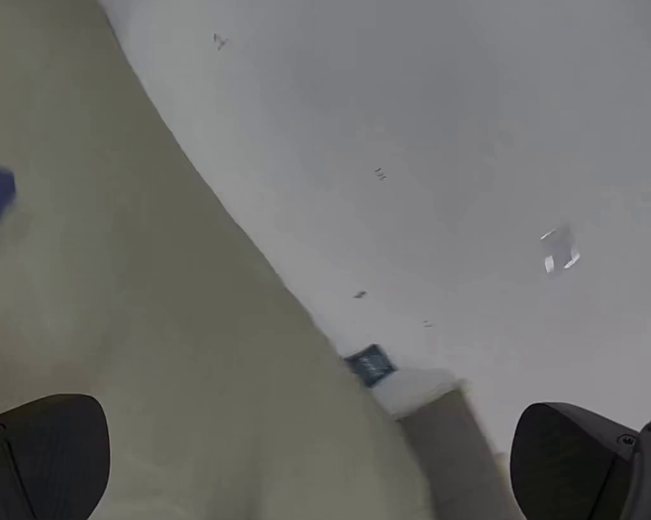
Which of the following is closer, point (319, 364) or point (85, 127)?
point (85, 127)

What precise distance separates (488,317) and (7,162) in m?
1.519

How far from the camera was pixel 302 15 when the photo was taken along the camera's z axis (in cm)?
92.3

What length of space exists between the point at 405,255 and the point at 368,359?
451mm

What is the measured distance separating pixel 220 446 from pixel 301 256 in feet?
2.605

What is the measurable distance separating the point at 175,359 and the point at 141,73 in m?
0.933

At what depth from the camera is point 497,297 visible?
4.356 feet

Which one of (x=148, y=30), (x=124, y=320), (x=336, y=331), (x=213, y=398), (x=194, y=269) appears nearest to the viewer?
(x=124, y=320)

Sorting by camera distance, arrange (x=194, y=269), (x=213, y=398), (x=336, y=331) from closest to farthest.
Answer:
(x=213, y=398)
(x=194, y=269)
(x=336, y=331)

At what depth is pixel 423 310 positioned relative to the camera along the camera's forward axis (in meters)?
1.325

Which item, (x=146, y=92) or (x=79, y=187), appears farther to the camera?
(x=146, y=92)

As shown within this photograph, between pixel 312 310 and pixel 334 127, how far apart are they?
0.633 m

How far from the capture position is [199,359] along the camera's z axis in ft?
1.784

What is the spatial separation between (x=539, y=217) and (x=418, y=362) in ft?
2.434

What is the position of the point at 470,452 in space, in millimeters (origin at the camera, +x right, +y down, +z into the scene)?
(505, 681, 1096)

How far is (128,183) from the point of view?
603mm

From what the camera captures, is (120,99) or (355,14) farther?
(355,14)

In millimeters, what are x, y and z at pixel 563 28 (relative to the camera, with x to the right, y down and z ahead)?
(884, -825, 954)

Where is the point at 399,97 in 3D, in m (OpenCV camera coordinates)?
(0.234, -0.504, 1.036)

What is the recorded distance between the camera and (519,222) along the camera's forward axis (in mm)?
1219

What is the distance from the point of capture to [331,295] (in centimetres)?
127.0

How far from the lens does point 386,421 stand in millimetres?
1274

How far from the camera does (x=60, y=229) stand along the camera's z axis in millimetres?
387
